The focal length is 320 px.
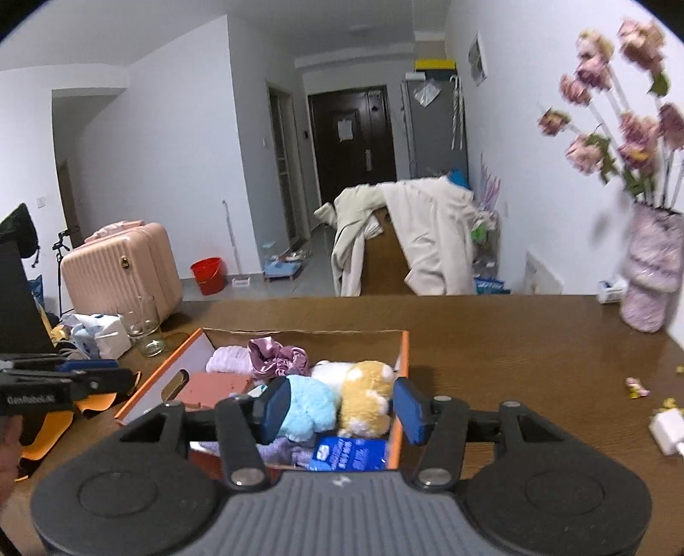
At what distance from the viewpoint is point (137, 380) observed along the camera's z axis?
1.580 ft

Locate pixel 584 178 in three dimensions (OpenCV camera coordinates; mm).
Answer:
(753, -407, 722)

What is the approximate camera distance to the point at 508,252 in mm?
1653

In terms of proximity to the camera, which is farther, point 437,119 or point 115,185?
point 115,185

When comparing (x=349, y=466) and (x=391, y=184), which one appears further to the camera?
(x=391, y=184)

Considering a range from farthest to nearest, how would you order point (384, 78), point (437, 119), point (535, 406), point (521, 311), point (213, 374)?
point (384, 78), point (437, 119), point (521, 311), point (213, 374), point (535, 406)

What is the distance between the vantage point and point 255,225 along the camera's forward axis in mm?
2863

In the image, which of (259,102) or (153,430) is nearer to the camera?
(153,430)

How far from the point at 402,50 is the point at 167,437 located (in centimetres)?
483.4

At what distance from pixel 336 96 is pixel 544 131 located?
14.478 ft

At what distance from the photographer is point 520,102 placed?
1.083m

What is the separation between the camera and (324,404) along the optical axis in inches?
13.01

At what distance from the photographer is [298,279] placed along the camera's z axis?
9.800 ft

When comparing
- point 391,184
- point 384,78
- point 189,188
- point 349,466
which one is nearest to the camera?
point 349,466

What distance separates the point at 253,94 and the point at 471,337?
3.234 m

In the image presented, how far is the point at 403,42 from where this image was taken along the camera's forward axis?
3130mm

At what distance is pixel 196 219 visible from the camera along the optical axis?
2.816m

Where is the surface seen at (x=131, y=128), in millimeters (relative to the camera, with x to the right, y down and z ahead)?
(-2279, -1918, 2418)

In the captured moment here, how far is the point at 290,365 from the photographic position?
0.391 meters

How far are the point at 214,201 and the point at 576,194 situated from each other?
284.4 cm

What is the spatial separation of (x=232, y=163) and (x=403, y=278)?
2185 mm

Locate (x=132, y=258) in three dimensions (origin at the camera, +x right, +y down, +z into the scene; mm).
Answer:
(-450, -106, 561)

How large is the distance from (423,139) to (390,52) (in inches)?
81.46
